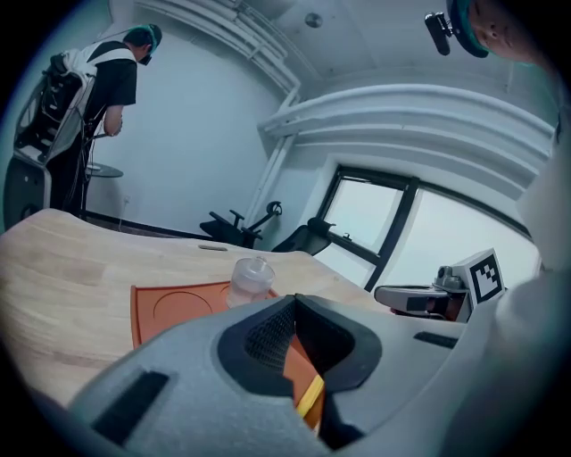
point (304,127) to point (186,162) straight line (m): 1.53
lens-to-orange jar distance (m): Orange jar not visible
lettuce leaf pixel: Not in this picture
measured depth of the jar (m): 0.18
